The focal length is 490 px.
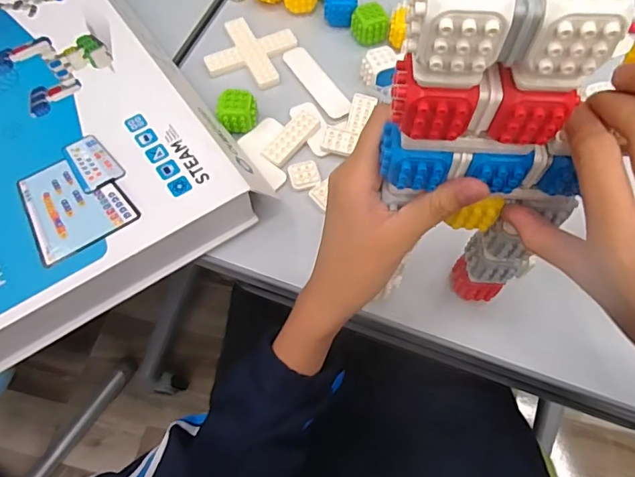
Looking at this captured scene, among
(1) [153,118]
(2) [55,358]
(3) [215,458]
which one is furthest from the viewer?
(2) [55,358]

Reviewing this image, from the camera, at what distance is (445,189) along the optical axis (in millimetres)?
252

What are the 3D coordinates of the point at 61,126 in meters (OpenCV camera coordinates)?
(-0.221, -0.097, 0.420)

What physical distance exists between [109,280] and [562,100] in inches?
12.53

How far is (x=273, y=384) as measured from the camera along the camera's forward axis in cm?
31.6

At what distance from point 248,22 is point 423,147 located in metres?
0.392

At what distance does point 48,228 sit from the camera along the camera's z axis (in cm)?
36.8

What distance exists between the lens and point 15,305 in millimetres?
337

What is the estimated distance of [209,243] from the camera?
0.416 metres

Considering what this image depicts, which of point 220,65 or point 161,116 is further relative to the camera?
point 220,65

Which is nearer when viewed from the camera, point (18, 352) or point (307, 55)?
point (18, 352)

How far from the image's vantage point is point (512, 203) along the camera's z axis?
0.910 ft

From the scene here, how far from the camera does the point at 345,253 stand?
28.4 cm

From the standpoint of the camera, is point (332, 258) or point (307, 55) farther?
point (307, 55)

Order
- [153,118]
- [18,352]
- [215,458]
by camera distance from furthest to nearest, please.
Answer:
[153,118] → [18,352] → [215,458]

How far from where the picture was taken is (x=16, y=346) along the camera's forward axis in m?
0.362

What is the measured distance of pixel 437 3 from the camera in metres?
0.167

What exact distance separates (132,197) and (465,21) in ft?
0.972

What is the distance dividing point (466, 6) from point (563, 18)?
1.33 inches

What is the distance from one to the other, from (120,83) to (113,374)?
2.210 ft

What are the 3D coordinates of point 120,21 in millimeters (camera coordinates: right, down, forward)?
(-193, -212, 477)

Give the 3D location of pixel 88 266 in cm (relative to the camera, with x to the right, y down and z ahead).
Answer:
(-16.5, 2.0, 35.0)

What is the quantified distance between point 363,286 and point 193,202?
6.50 inches
